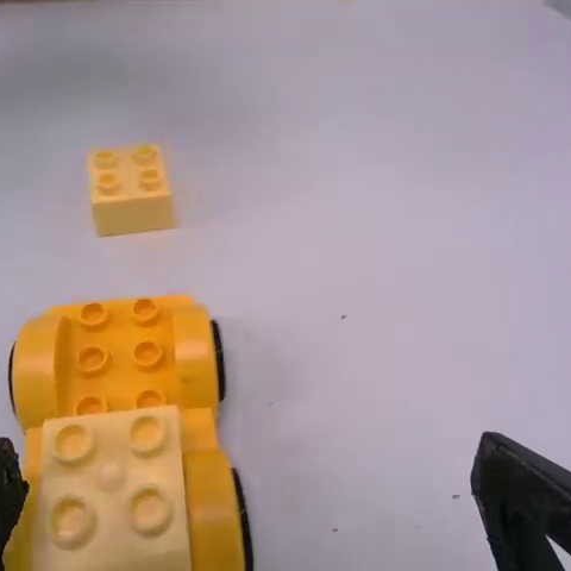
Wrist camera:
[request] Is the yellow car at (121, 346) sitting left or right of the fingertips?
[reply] left
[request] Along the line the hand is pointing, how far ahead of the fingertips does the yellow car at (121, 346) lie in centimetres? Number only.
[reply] 5
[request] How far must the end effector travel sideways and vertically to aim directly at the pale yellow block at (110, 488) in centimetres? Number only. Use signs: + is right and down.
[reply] [-3, 1]
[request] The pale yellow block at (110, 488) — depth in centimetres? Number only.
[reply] 10
